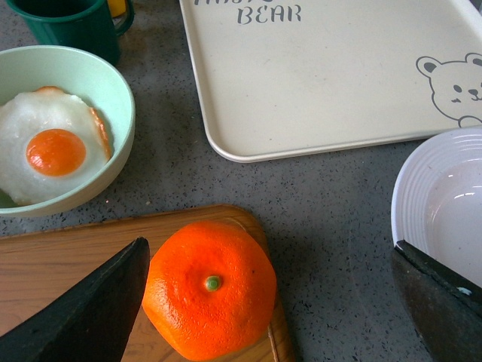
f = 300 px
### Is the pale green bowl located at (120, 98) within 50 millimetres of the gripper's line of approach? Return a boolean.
False

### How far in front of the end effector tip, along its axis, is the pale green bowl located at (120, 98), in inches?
5.8 inches.

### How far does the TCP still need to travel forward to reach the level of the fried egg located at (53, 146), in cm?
12.3 centimetres.

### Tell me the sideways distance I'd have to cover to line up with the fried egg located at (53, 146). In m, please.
0.144 metres to the left.

